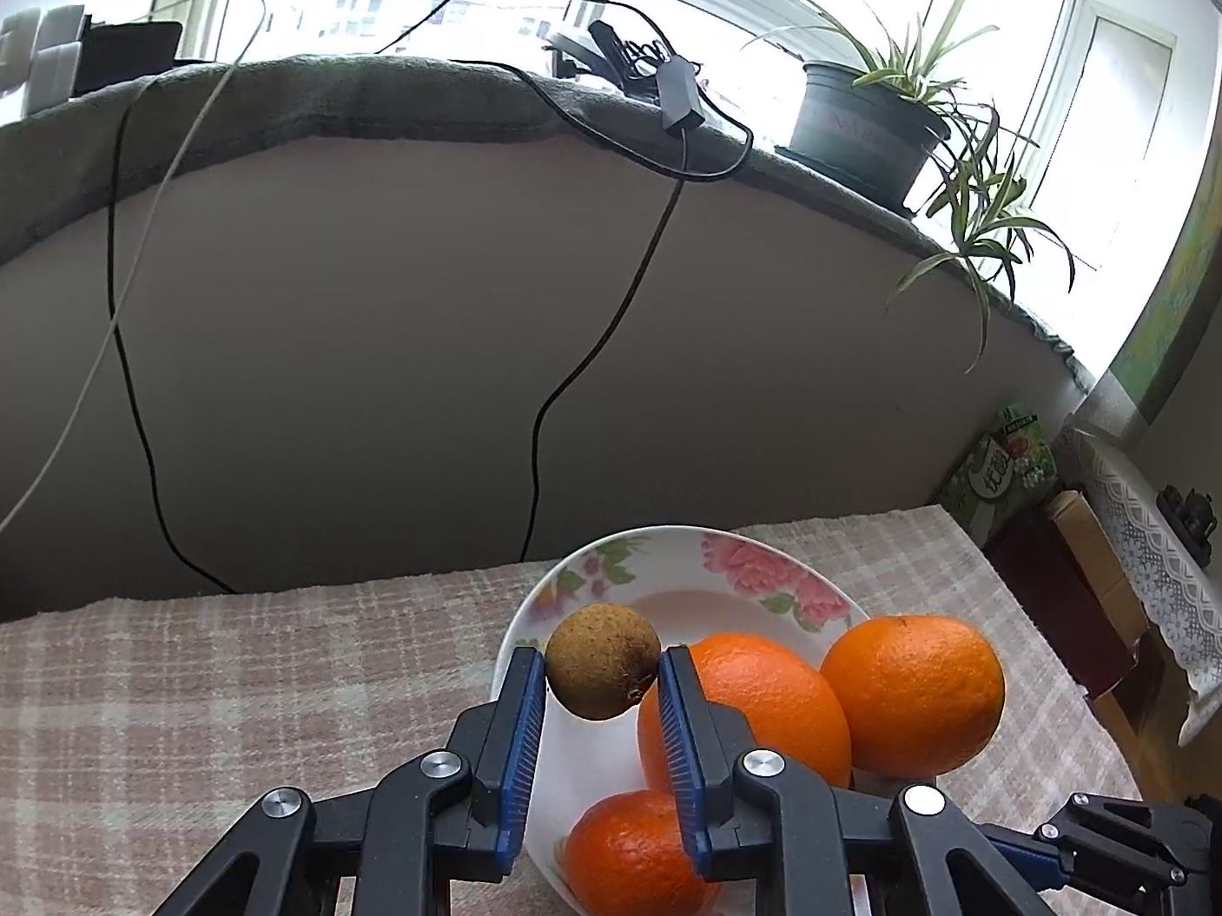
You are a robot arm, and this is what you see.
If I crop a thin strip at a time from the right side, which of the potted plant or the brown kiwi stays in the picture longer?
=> the brown kiwi
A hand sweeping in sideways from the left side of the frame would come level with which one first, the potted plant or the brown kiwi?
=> the brown kiwi
